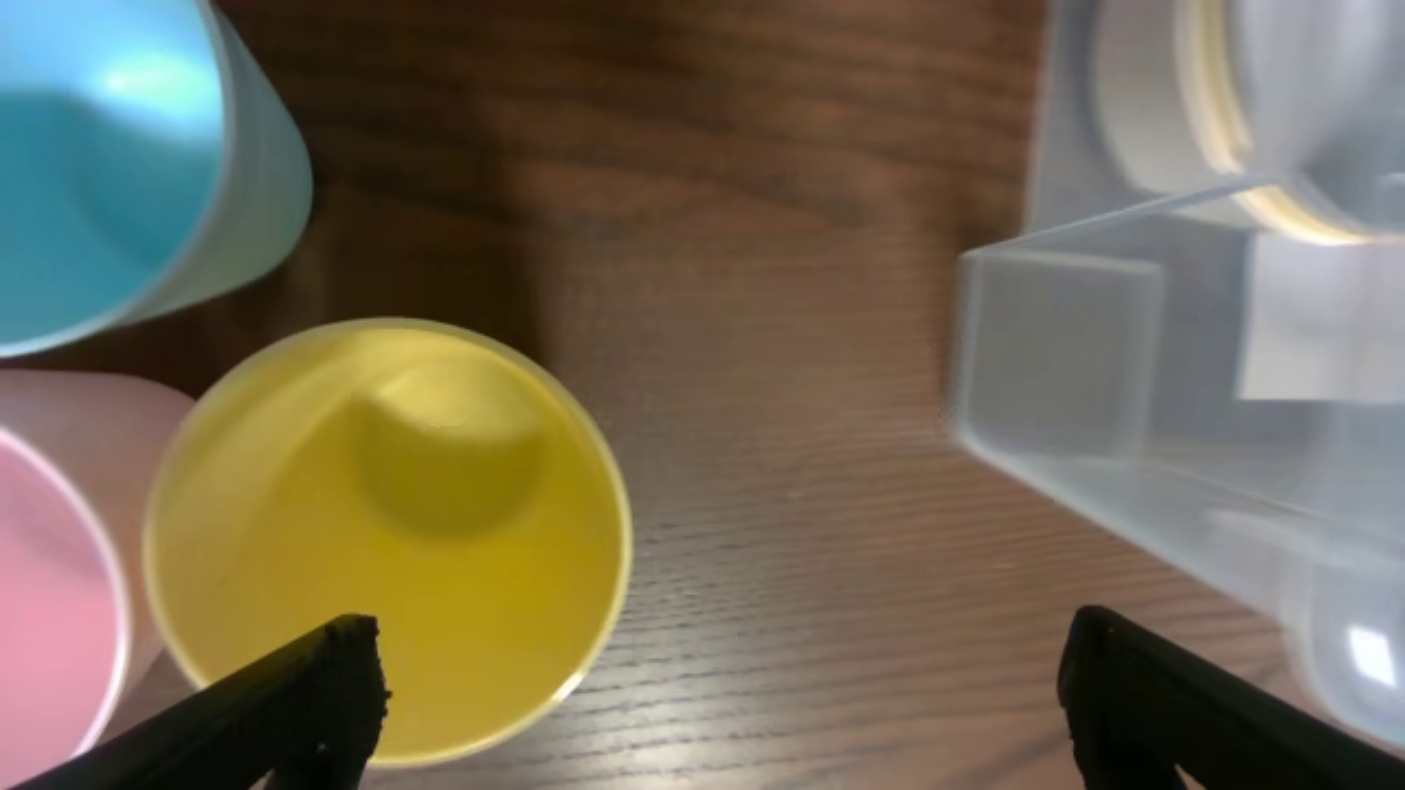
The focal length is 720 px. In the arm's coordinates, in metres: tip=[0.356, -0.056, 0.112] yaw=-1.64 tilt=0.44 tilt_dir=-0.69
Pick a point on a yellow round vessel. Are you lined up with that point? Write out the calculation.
Yellow round vessel: pixel (387, 486)
Spot straight below the gripper: (647, 558)
Error right in the image ~ -0.057 m
Error up in the image ~ -0.001 m
Image right, in the arm's axes = (cos(yaw), sin(yaw)) = (cos(-1.64), sin(-1.64)) = (-0.069, -0.998)
Image up, in the arm's axes = (-sin(yaw), cos(yaw)) = (0.998, -0.069)
Move = error right * image right + error up * image up = -0.057 * (-0.069, -0.998) + (-0.001) * (0.998, -0.069) = (0.003, 0.057) m
Target = tip + move = (0.356, -0.056) + (0.003, 0.057) = (0.359, 0.001) m
Length of the move = sqrt(0.003**2 + 0.057**2) = 0.057 m
Lined up (within 0.02 m)? 0.057 >= 0.02, so no
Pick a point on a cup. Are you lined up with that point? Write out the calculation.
Cup: pixel (154, 154)
Spot straight below the gripper: (647, 558)
Error right in the image ~ -0.107 m
Error up in the image ~ 0.084 m
Image right, in the arm's axes = (cos(yaw), sin(yaw)) = (cos(-1.64), sin(-1.64)) = (-0.069, -0.998)
Image up, in the arm's axes = (-sin(yaw), cos(yaw)) = (0.998, -0.069)
Move = error right * image right + error up * image up = -0.107 * (-0.069, -0.998) + 0.084 * (0.998, -0.069) = (0.091, 0.101) m
Target = tip + move = (0.356, -0.056) + (0.091, 0.101) = (0.447, 0.045) m
Length of the move = sqrt(0.091**2 + 0.101**2) = 0.136 m
Lined up (within 0.02 m)? 0.136 >= 0.02, so no
